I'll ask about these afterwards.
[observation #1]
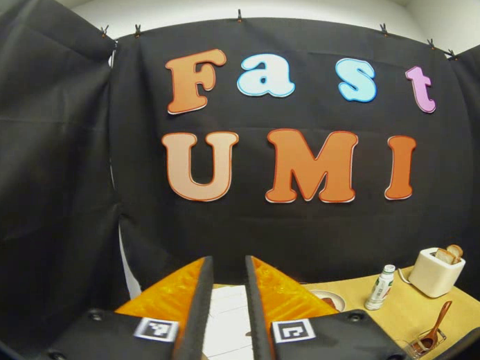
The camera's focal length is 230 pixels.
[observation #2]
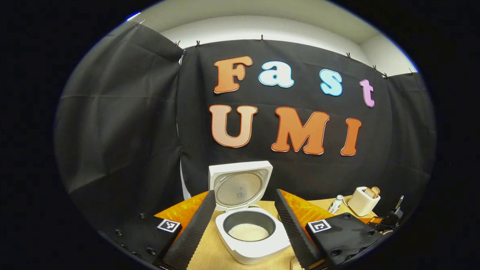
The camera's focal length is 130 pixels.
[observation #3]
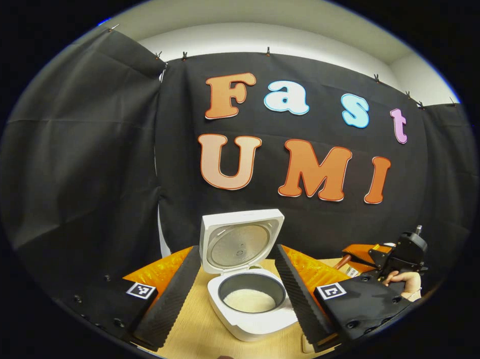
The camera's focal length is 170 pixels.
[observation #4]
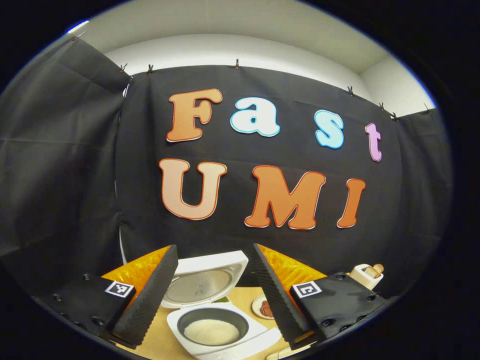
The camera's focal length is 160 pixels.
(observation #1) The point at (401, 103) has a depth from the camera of 30 inches.
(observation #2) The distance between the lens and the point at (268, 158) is 32 inches.
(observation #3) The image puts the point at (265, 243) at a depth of 18 inches.
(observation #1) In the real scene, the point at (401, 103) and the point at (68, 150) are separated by 57 inches, point to point.
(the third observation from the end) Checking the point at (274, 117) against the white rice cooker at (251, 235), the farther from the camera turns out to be the point at (274, 117).
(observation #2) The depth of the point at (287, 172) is 31 inches.
